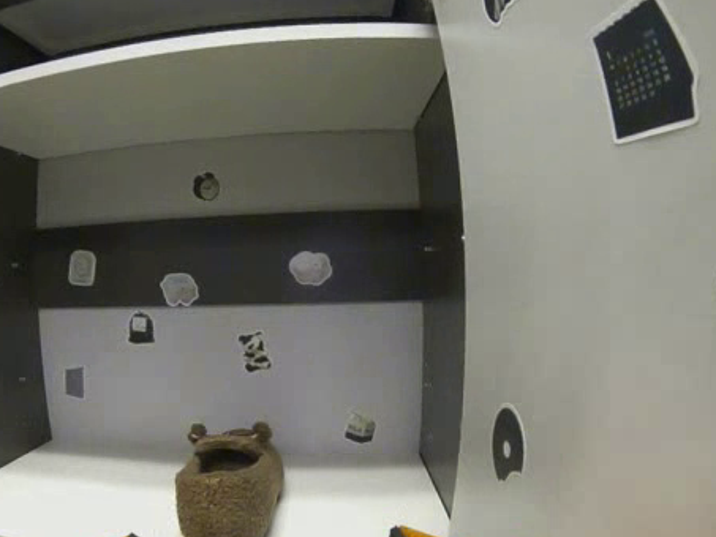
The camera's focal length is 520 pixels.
70 cm: is the matching slipper @ [228, 490] farther than that from the camera? Reply YES or NO. -> NO
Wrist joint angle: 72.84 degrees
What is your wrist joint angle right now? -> 72.84 degrees
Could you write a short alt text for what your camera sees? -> A fuzzy brown slipper with small round ears sits in a white and dark cabinet decorated with stickers.
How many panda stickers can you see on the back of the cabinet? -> There is one panda sticker.
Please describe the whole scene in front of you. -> I'm looking into an open cabinet with white shelves, dark side panels and a dark band across the back. Assorted stickers are scattered over the back and on the pale panel to the right. A fuzzy brown item of footwear rests on the lower shelf, and a bit of something orange shows at the bottom edge.
Which is nearest the camera out of pixel [527, 119] and pixel [217, 264]? -> pixel [527, 119]
